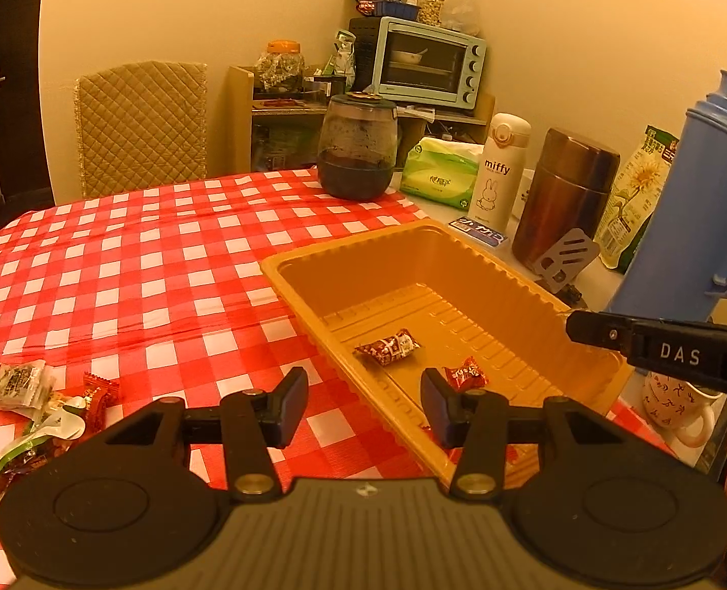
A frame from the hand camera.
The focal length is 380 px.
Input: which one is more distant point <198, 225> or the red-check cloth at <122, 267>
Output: point <198, 225>
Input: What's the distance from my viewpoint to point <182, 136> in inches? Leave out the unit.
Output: 39.4
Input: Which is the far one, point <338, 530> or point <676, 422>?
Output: point <676, 422>
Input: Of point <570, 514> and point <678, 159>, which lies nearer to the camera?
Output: point <570, 514>
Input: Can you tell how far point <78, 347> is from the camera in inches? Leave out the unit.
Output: 10.9
